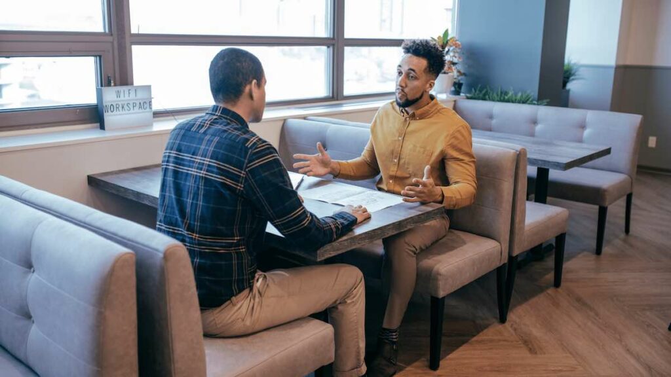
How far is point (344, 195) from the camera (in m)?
2.225
